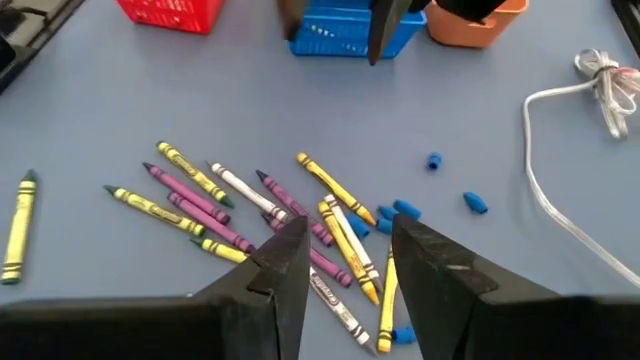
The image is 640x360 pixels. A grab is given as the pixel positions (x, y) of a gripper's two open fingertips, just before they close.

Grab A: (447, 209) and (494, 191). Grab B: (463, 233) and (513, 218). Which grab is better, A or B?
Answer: A

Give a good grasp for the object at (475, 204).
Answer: [[461, 208], [487, 199]]

